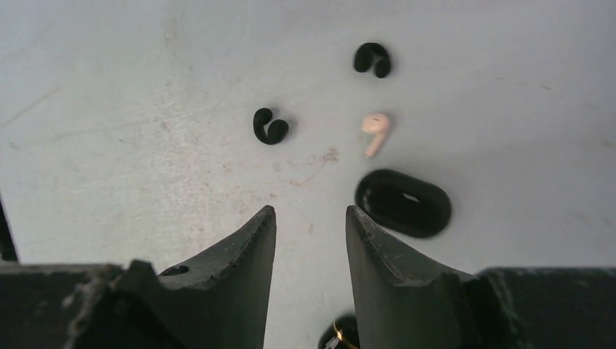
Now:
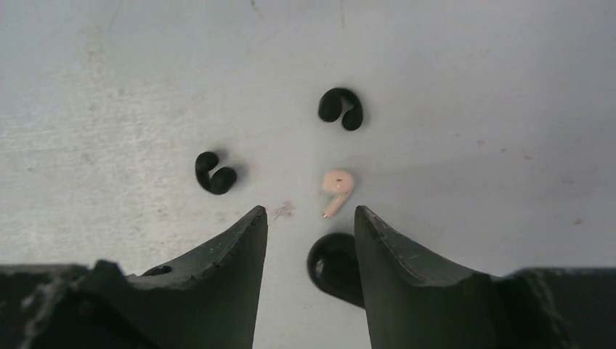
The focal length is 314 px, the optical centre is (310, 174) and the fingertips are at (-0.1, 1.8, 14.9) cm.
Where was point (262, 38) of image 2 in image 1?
[302, 11]
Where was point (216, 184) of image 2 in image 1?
[271, 137]
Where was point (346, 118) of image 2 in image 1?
[377, 68]
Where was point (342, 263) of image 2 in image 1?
[386, 190]
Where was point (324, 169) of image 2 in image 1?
[362, 114]
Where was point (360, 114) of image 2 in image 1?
[388, 63]
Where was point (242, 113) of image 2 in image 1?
[289, 74]
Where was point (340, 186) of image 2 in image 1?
[378, 126]
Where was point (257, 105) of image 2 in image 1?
[301, 66]
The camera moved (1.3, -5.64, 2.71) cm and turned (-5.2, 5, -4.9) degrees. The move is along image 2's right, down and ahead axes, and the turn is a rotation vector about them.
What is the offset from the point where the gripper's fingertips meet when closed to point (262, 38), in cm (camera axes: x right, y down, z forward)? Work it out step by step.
Match in image 1: (302, 11)
Lens distortion: small
Without the rotation = (302, 11) rotated by (5.2, -5, 4.9) degrees = (289, -29)
Shift in y = -29 - 38 = -67 px
Pixels from centre = -29 - 174 = -203 px
Depth = (focal length * move down - pixels from centre * move ahead) / shift = (314 * (-5.64) - (-203) * 2.71) / (-67) = (-1770.96 - (-550.13)) / (-67) = -1220.83 / (-67) = 18.2 cm
Right of the camera = (x - centre x) * depth / focal length = (262 - 310) * 18.2 / 314 = -2.8 cm
Down from the camera = (y - centre y) * depth / focal length = (38 - 174) * 18.2 / 314 = -7.9 cm
Offset = (right, down, depth) - fingertips = (-2.8, -7.9, 18.2) - (-0.1, 1.8, 14.9) = (-2.7, -9.7, 3.3) cm
Would the fingertips close on that exact spot? no
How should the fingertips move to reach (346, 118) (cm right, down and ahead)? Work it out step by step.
Match in image 1: (377, 68)
Lens distortion: small
Without the rotation = (377, 68) rotated by (5.2, -5, 4.9) degrees = (361, 42)
Shift in y = 42 - 118 = -76 px
Pixels from centre = 42 - 174 = -132 px
Depth = (focal length * move down - pixels from centre * move ahead) / shift = (314 * (-5.64) - (-132) * 2.71) / (-76) = (-1770.96 - (-357.72)) / (-76) = -1413.24 / (-76) = 18.6 cm
Right of the camera = (x - centre x) * depth / focal length = (346 - 310) * 18.6 / 314 = 2.1 cm
Down from the camera = (y - centre y) * depth / focal length = (118 - 174) * 18.6 / 314 = -3.3 cm
Offset = (right, down, depth) - fingertips = (2.1, -3.3, 18.6) - (-0.1, 1.8, 14.9) = (2.2, -5.1, 3.7) cm
Would the fingertips close on that exact spot? no
